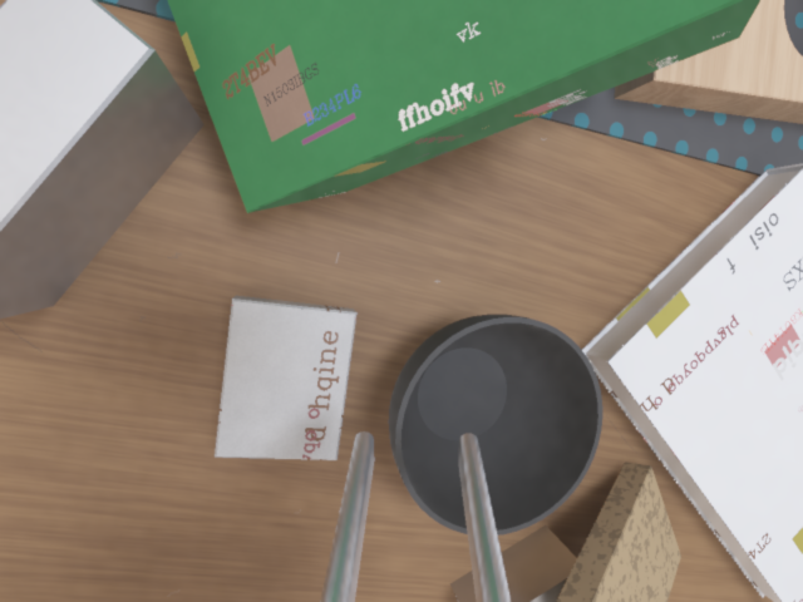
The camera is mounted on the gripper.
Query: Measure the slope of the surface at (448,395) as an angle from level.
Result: 0 deg.
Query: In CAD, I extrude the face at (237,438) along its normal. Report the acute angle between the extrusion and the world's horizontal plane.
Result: 90 deg.
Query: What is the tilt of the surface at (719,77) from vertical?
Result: 90 deg.
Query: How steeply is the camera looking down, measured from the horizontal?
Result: 74 deg.
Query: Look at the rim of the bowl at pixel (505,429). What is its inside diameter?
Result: 8 cm.
